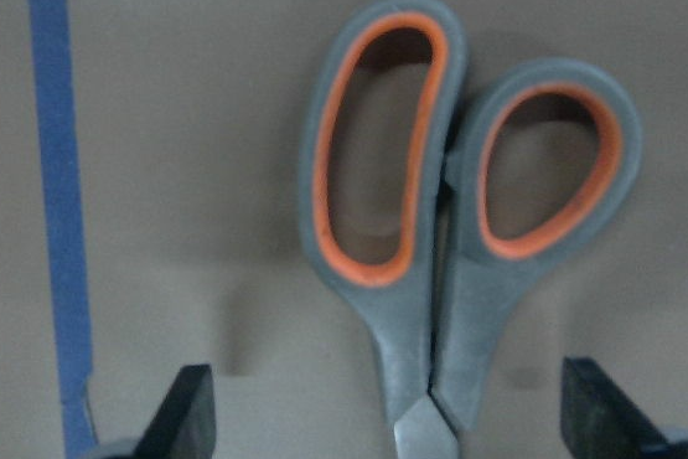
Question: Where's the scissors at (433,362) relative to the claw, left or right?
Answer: right

